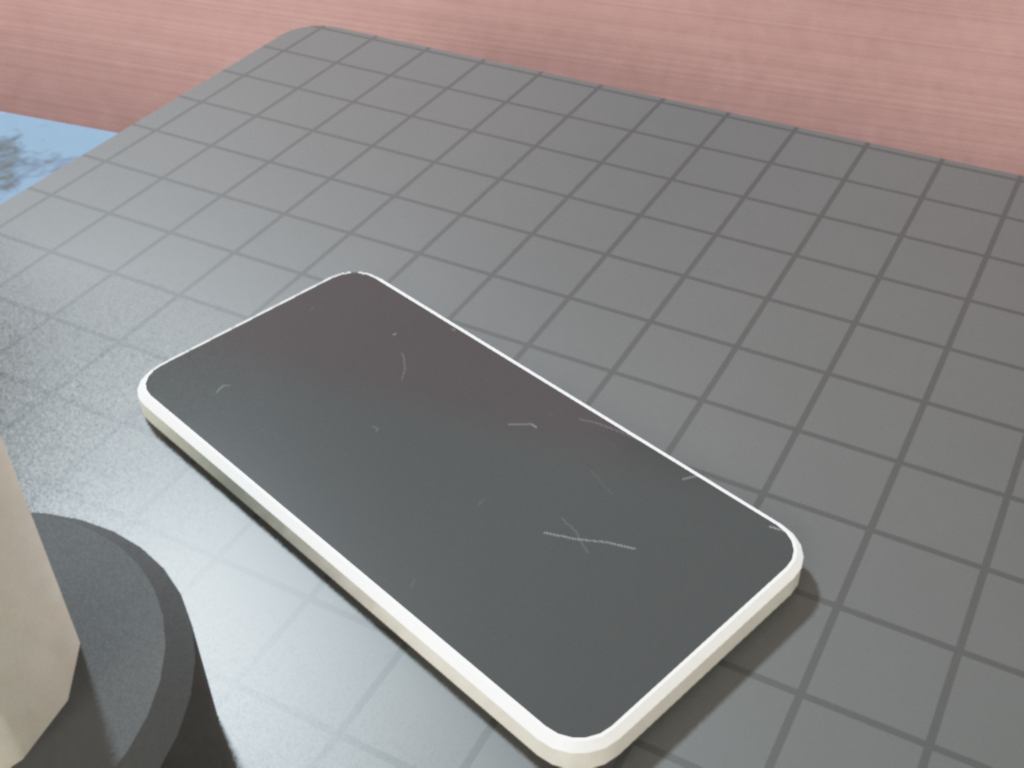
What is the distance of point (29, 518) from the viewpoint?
6.85 inches

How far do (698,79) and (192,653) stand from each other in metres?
0.46

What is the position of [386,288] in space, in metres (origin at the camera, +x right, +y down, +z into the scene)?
(-0.033, -0.025, 0.317)

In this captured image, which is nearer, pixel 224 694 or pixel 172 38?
pixel 224 694

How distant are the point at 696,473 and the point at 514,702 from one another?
7.1cm

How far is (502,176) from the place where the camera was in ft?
1.24

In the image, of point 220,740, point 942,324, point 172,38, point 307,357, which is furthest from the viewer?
point 172,38

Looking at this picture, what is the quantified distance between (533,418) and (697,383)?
0.05 m

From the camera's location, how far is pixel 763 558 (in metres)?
0.24

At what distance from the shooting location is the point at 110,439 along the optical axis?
0.28 m

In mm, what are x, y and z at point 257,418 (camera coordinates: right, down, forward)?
(-59, 8, 277)

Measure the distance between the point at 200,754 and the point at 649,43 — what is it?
0.47 metres

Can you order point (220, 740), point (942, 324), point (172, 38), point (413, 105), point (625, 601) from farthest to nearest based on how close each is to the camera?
point (172, 38) > point (413, 105) > point (942, 324) > point (625, 601) > point (220, 740)

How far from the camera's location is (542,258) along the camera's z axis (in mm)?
342

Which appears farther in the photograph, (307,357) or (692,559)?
(307,357)

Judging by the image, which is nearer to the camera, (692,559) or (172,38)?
(692,559)

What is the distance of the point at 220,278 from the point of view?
0.34 metres

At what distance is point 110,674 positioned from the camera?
189mm

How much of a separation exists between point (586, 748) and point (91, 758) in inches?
3.23

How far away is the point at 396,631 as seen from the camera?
236 millimetres

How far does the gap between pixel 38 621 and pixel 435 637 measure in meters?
0.08

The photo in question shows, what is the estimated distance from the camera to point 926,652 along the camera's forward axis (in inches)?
9.16

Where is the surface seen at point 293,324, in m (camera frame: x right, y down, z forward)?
(-0.055, -0.015, 0.305)
